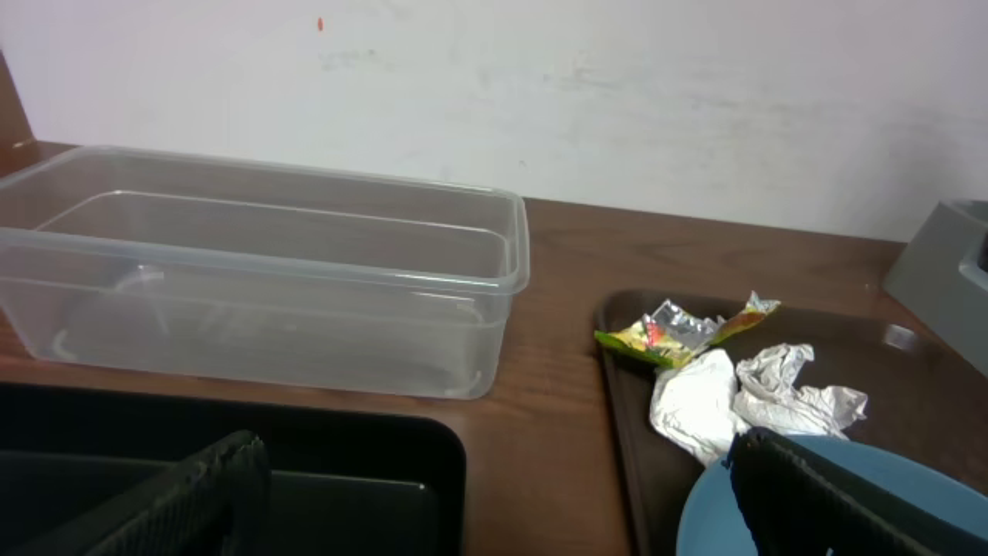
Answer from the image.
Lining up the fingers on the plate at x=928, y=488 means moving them 21.4 centimetres to the right and 12.9 centimetres down.
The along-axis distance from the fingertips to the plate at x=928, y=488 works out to 10.5 centimetres.
